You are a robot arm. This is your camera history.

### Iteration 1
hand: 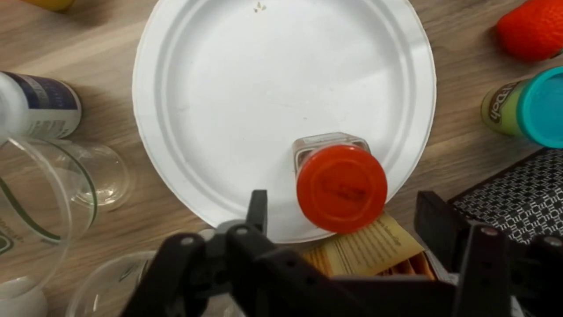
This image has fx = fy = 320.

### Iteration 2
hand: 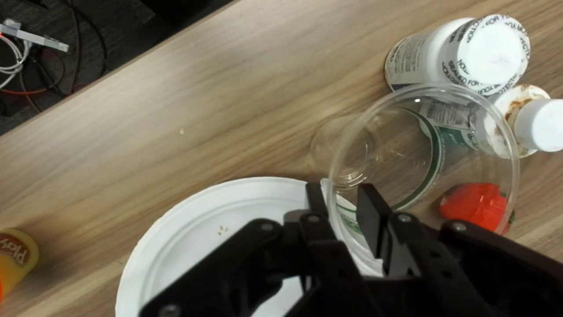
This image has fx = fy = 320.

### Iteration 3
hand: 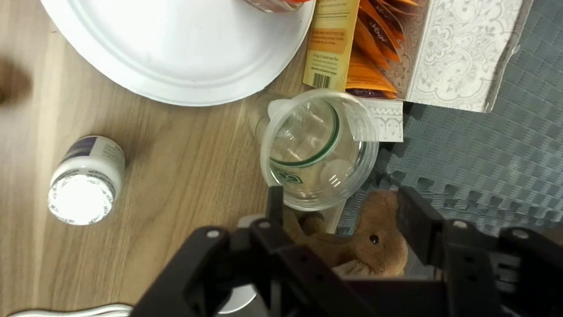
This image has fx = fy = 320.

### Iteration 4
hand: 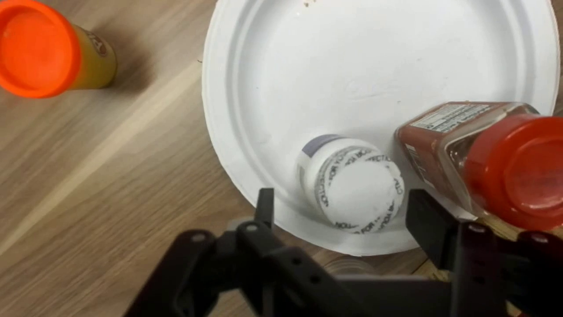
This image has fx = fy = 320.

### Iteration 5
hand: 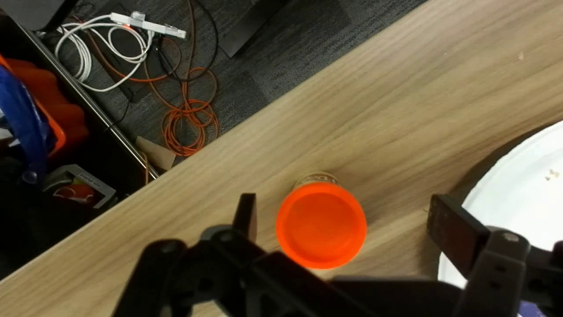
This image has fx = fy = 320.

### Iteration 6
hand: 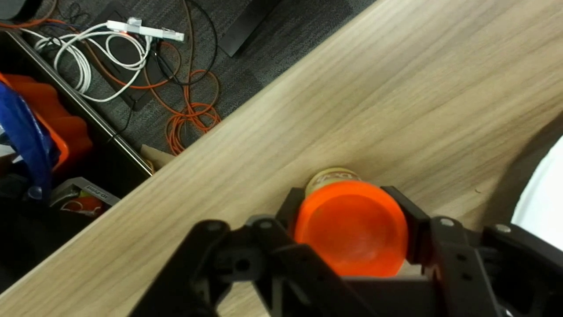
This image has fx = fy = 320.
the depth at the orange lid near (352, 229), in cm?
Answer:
14.6 centimeters
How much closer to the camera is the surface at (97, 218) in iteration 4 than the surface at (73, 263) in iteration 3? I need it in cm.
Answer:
7.8 centimeters
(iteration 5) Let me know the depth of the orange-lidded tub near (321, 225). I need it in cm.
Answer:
18.4 centimeters
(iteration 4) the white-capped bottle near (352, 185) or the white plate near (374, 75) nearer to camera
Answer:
The white-capped bottle
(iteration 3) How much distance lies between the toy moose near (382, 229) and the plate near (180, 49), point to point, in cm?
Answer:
23.0 centimeters
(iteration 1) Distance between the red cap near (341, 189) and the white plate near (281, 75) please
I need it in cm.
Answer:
13.0 centimeters
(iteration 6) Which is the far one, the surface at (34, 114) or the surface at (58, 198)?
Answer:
The surface at (58, 198)
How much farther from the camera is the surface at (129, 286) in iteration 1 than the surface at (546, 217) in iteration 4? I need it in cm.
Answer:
15.9 centimeters
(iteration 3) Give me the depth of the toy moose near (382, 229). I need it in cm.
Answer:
25.5 centimeters
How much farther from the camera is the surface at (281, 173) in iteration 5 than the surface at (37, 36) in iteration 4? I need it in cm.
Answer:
6.1 centimeters
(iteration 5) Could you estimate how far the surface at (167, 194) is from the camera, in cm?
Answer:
24.5 centimeters
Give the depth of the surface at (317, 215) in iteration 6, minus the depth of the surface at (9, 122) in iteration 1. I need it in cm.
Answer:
-4.4 centimeters
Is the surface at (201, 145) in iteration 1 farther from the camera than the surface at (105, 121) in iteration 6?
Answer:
No
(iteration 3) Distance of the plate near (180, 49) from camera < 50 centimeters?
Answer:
Yes
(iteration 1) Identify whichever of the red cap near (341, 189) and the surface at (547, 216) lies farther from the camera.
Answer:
The surface at (547, 216)
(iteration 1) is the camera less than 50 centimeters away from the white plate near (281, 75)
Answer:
Yes
